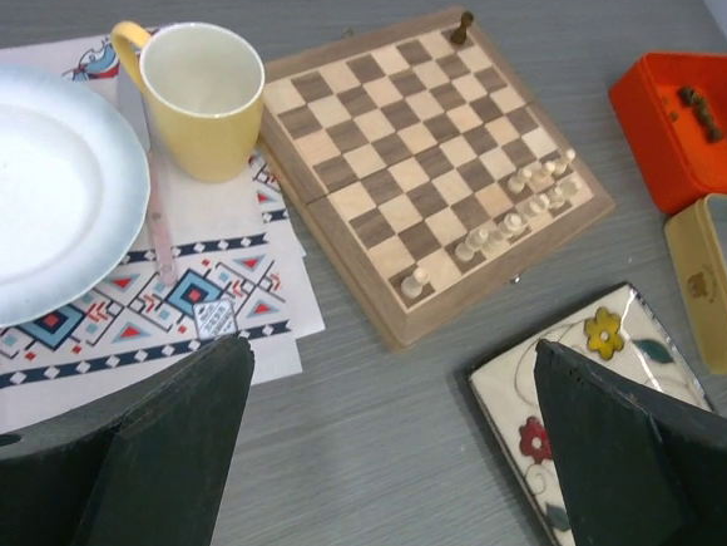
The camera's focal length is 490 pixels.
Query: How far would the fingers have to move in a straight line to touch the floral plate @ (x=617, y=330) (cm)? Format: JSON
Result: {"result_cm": 38.2}
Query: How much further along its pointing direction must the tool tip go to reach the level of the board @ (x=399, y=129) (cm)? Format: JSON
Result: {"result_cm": 32.7}
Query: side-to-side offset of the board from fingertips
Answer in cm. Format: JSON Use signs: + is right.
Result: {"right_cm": 0.3}
